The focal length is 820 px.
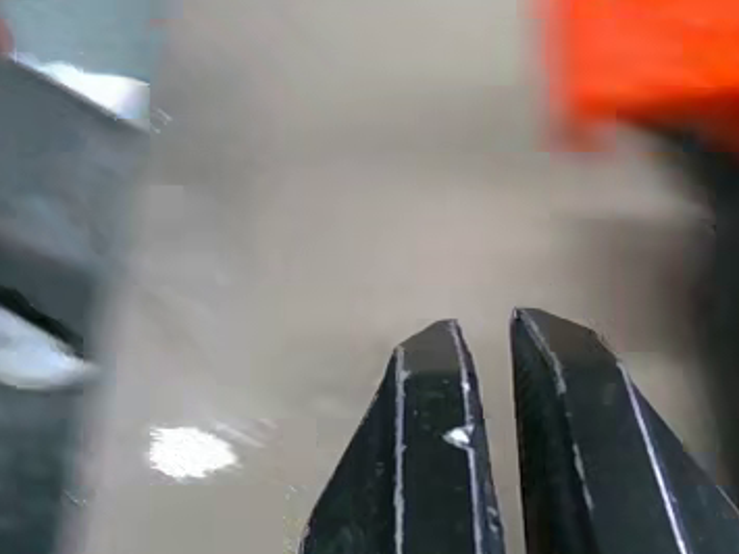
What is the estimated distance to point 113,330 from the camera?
0.144 metres

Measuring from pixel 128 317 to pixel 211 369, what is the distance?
0.061 feet

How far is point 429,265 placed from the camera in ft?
0.473

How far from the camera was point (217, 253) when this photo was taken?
15.0 cm

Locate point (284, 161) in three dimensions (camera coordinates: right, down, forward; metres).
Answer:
(-0.016, -0.022, 0.158)

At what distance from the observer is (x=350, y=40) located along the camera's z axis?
0.563 feet

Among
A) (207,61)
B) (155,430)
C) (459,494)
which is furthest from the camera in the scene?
(207,61)

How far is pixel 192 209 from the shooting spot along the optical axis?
0.154 m

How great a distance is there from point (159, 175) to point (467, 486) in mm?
110

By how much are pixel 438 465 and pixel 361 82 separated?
0.370ft

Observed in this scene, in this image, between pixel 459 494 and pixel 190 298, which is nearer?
pixel 459 494

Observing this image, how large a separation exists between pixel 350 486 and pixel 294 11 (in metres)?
0.132

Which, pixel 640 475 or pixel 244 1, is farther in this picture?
pixel 244 1

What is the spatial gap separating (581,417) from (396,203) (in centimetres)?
8.5

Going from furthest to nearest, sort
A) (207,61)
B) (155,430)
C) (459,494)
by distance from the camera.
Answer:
(207,61) → (155,430) → (459,494)

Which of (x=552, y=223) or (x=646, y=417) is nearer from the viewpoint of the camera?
(x=646, y=417)

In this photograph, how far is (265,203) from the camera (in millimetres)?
154

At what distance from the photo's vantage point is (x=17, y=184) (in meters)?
0.337

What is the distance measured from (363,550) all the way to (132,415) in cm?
8.2

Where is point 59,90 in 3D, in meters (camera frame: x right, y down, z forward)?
(-0.139, -0.084, 0.371)

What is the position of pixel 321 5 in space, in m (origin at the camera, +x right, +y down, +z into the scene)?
(-0.010, -0.059, 0.177)

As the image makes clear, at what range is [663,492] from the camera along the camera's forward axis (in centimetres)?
6.5

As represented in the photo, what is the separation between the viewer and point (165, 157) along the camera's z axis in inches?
6.31
